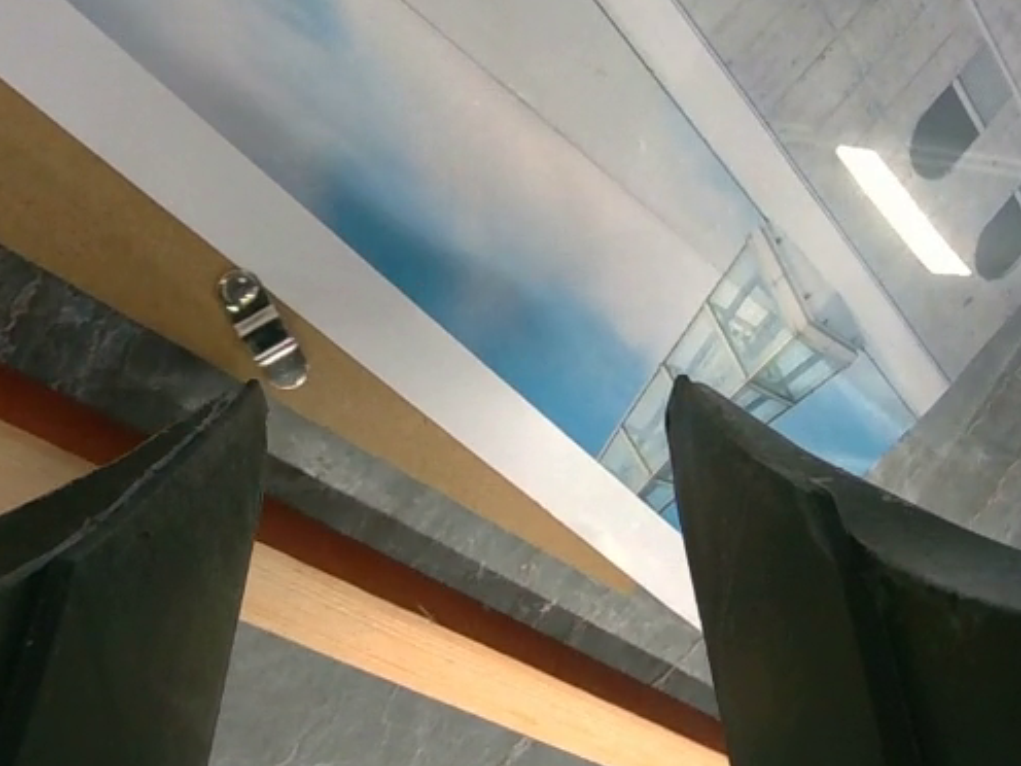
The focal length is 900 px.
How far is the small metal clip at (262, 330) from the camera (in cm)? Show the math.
Real span ~ 2.4 cm
Edge pixels: (229, 271), (295, 388)
Apparent span = sqrt((295 - 229)**2 + (388 - 271)**2) = 134 px
Depth = focal length * real span / apparent span = 900 * 2.4 / 134 = 16.1 cm
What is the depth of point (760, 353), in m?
0.198
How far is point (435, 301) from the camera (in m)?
0.164
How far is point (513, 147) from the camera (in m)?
0.160
